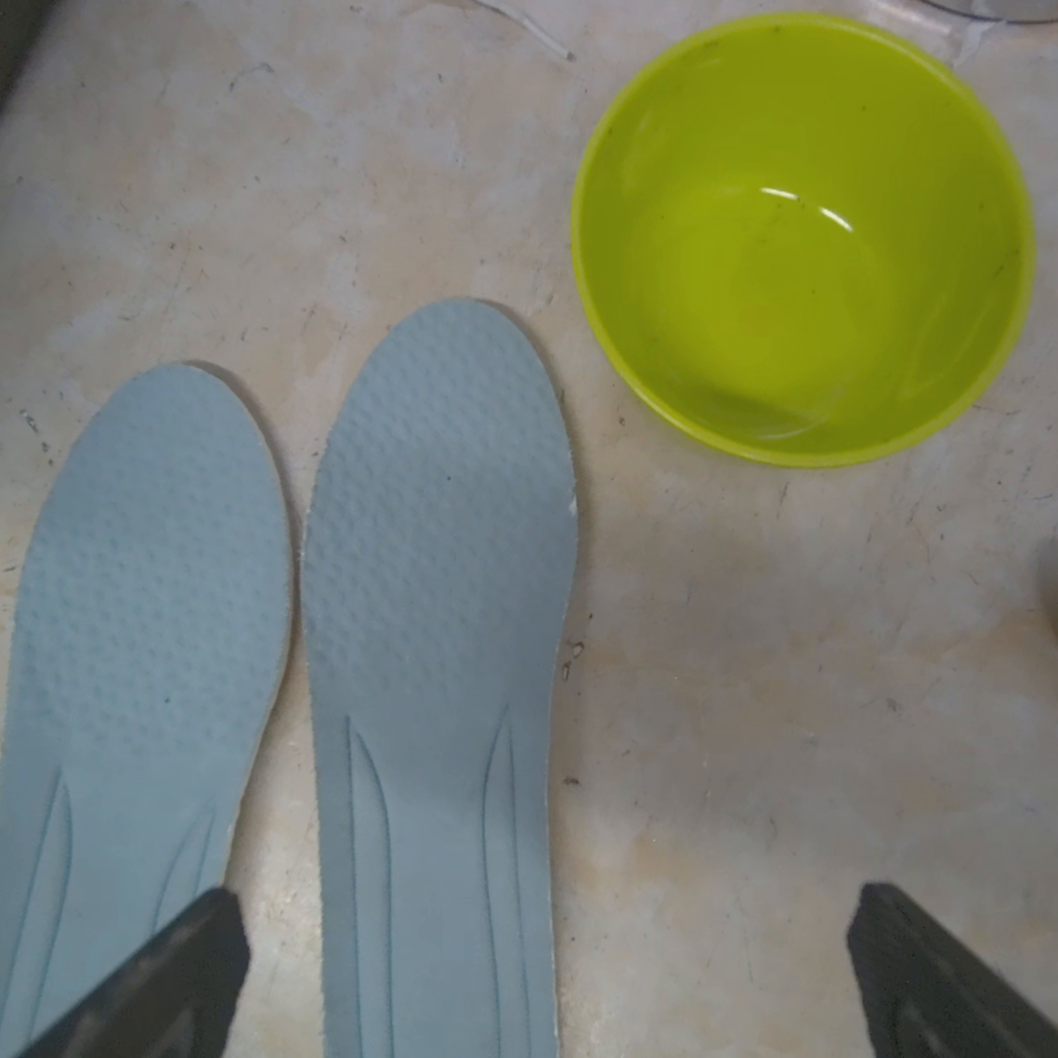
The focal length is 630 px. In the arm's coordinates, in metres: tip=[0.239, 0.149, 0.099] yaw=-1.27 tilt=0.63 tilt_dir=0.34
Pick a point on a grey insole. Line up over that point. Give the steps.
Grey insole: at (150, 637)
Going straight down, the gripper lands at: (565, 777)
Offset right in the image ≈ -0.125 m
Offset up in the image ≈ 0.037 m
Image right, in the arm's axes = (cos(yaw), sin(yaw)) = (cos(-1.27), sin(-1.27)) = (0.296, -0.955)
Image up, in the arm's axes = (-sin(yaw), cos(yaw)) = (0.955, 0.296)
Move = offset right · image right + offset up · image up = -0.125 · (0.296, -0.955) + 0.037 · (0.955, 0.296) = (-0.002, 0.130) m
Target = tip + move = (0.239, 0.149) + (-0.002, 0.130) = (0.237, 0.279) m
Distance to move = √((-0.002)² + 0.130²) = 0.130 m
Lined up before moving (within 0.02 m)? 0.130 ≥ 0.02, so no
